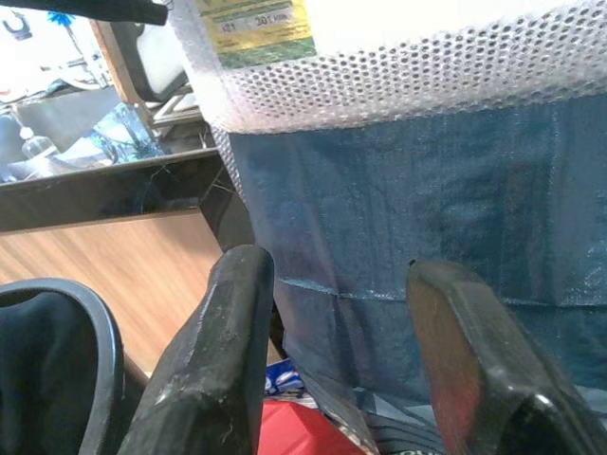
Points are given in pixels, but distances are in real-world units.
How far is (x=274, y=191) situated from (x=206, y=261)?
322mm

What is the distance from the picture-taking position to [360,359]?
48.7cm

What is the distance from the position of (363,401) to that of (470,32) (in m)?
0.48

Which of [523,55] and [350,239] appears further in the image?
[350,239]

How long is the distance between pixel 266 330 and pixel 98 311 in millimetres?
177

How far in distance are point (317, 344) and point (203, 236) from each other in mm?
259

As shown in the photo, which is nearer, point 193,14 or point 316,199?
point 193,14

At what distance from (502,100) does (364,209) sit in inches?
5.79

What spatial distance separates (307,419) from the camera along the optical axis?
1.297 ft

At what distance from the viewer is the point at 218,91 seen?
0.33 meters

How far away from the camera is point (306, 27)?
267mm

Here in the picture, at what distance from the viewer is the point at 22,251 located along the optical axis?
2.403ft

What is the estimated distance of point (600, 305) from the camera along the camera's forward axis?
1.178ft

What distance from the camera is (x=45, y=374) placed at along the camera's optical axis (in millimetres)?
216

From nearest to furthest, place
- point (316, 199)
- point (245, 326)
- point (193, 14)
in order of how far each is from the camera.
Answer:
point (245, 326) → point (193, 14) → point (316, 199)

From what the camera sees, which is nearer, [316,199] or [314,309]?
[316,199]

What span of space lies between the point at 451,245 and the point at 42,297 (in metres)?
0.33

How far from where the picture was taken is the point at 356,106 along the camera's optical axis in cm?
30.5

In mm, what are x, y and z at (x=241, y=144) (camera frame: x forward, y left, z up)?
(376, 66, 81)

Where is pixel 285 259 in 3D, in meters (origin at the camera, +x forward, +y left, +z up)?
(0.451, 0.026, -0.040)

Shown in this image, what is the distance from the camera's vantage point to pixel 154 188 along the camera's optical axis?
0.57 metres

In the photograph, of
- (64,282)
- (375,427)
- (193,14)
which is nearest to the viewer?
(64,282)

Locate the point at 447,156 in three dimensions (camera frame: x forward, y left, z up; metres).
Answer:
(0.317, -0.119, 0.058)
